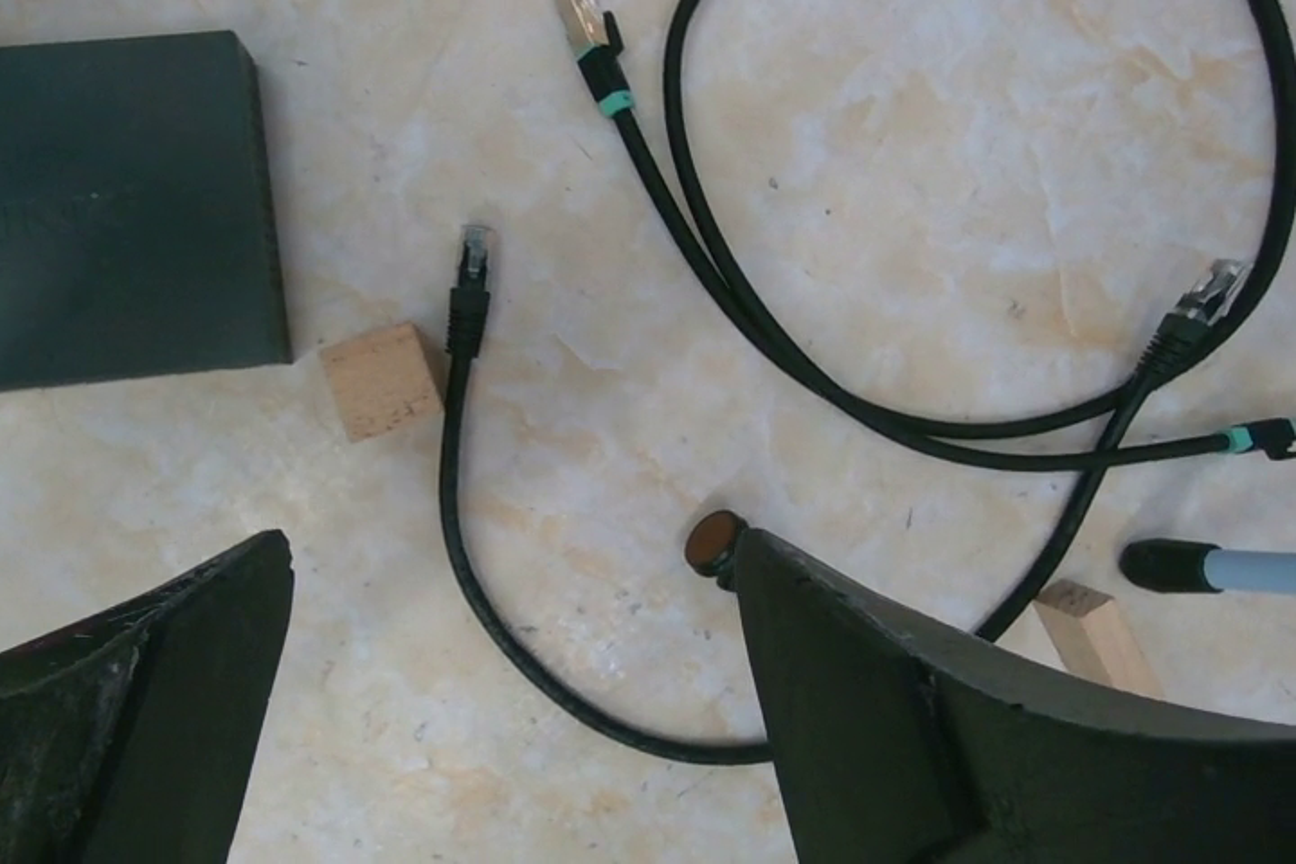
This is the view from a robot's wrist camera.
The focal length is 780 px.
The width across the wooden block seen at (382,378) works out to 31 millimetres.
